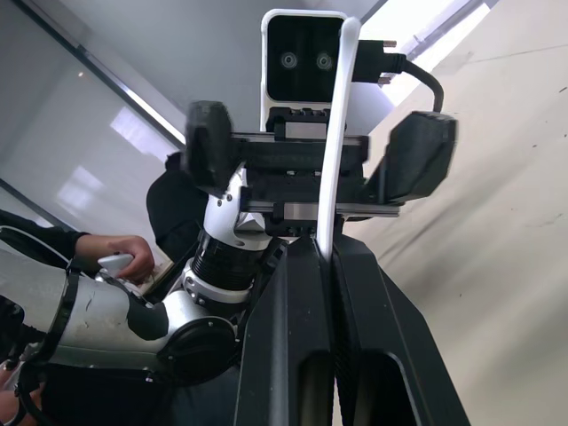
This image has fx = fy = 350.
Q: Please compute the straight-line distance between the surface at column 542, row 133 and the surface at column 333, row 265.
A: 300 mm
Q: Give me the range from the camera to the surface at column 423, row 167.
A: 126 mm
Q: How much distance separates the camera from the surface at column 540, row 275?
A: 200 mm
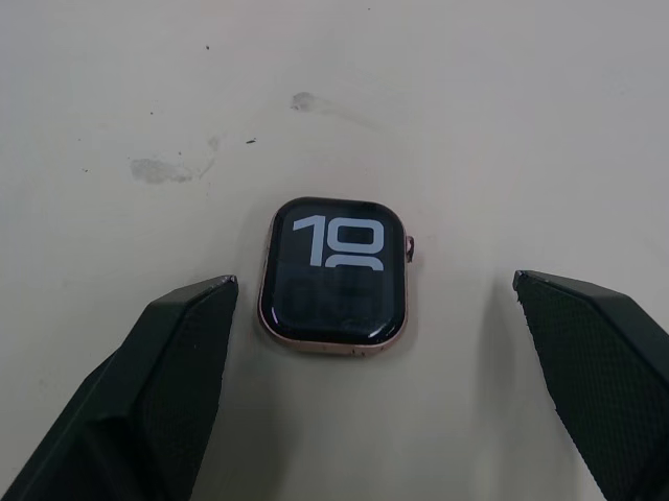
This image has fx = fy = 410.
Q: Please compute the straight-line distance between the surface at column 452, row 320 and the surface at column 401, row 429.
A: 30 mm
Q: Give me the range from the camera to the surface at column 284, row 245.
A: 103 mm
Q: How much distance separates the camera from the surface at column 401, row 429?
A: 93 mm
